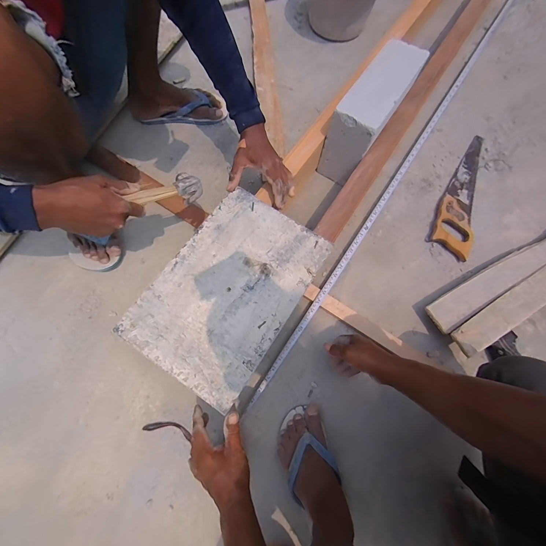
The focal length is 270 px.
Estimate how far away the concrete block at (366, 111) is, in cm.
67.1
